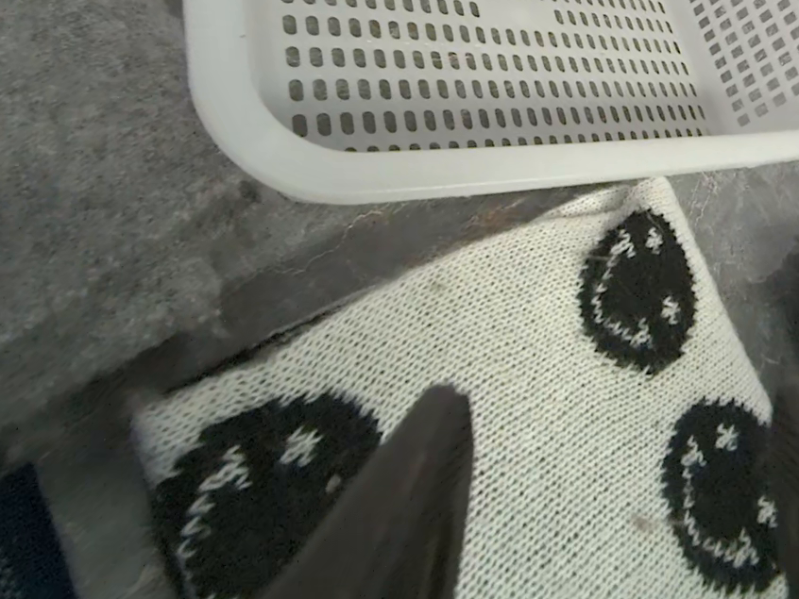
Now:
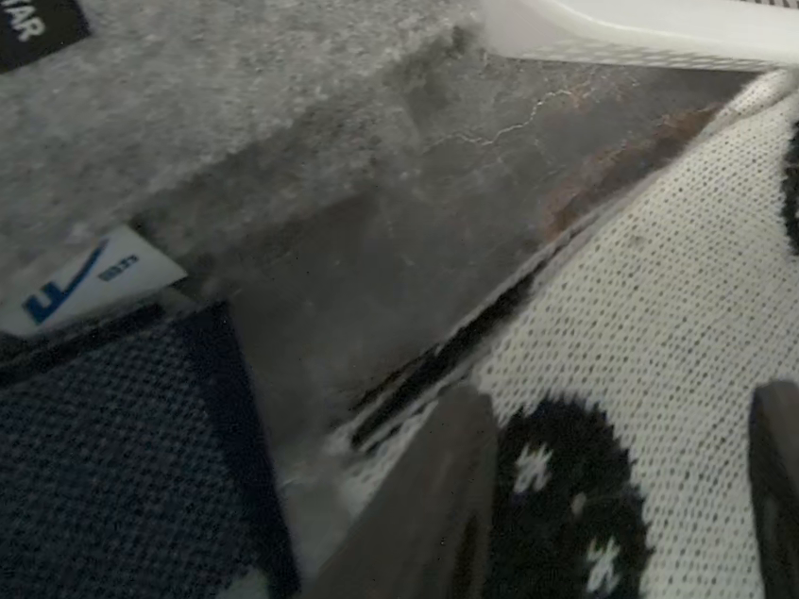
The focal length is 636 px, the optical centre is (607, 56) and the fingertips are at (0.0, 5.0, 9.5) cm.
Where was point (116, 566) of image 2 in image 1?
out of view
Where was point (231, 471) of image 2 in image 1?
out of view
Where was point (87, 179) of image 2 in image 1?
out of view
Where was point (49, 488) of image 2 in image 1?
out of view
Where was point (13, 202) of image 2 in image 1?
out of view
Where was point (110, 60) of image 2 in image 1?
out of view
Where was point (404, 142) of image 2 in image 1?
[202, 289]
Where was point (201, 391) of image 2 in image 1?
[4, 551]
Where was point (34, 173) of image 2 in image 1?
out of view
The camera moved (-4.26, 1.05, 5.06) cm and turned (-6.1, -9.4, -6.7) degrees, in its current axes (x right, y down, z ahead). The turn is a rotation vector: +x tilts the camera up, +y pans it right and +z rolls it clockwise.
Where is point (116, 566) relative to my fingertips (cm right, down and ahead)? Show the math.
Match in image 1: out of view, so can't triangulate
Estimated depth ~ 11.6 cm
Right of the camera ~ -9.0 cm
Down from the camera ~ 8.8 cm
From the fingertips = (right, down, depth) - fingertips = (-9.0, 8.8, 11.6) - (0.0, 5.0, 9.5) = (-9.0, 3.8, 2.1) cm
Between the fingers? no
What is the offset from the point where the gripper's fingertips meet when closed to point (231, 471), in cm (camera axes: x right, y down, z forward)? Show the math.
Match in image 1: out of view, so can't triangulate
Estimated depth ~ 12.9 cm
Right of the camera ~ -7.6 cm
Down from the camera ~ 7.9 cm
From the fingertips = (right, down, depth) - fingertips = (-7.6, 7.9, 12.9) - (0.0, 5.0, 9.5) = (-7.6, 2.9, 3.4) cm
Between the fingers? no
